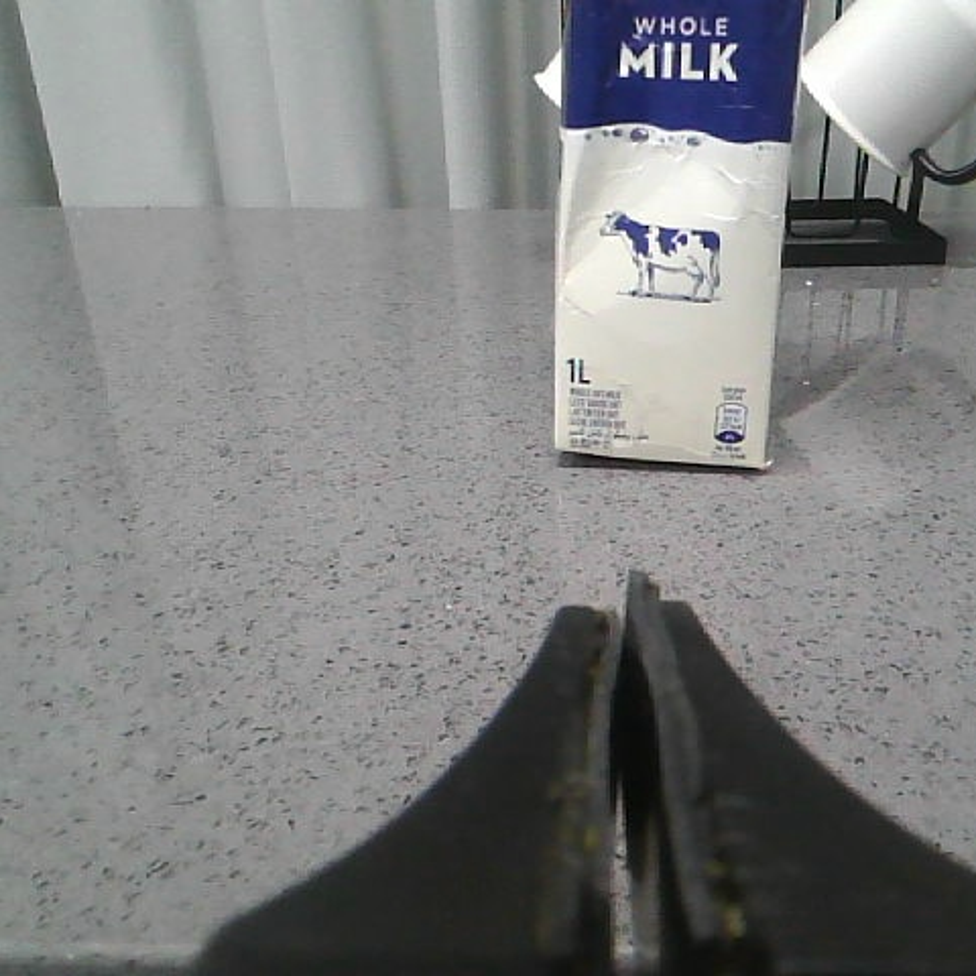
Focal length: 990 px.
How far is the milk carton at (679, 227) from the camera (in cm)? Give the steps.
True span: about 7.1 cm
Edges: (558, 219), (781, 234)
Span in the image = sqrt((781 - 558)^2 + (234 - 219)^2) = 224 px
Depth = focal length * true span / span in the image = 990 * 7.1 / 224 = 31.4 cm
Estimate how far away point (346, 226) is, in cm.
70.8
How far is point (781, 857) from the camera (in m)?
0.07
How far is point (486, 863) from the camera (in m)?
0.07
